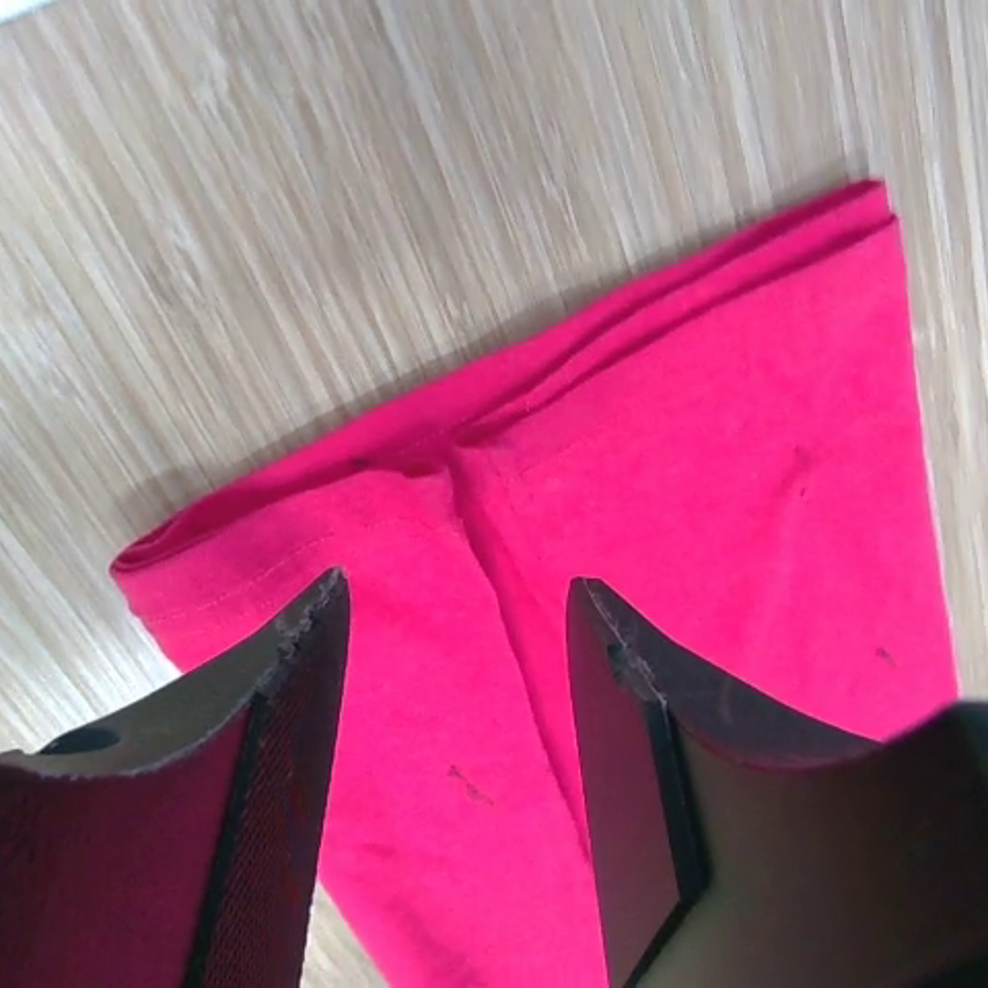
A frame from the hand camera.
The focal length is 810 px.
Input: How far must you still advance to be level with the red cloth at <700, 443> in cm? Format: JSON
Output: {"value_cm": 7.8}
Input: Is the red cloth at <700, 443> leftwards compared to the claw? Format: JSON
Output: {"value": false}
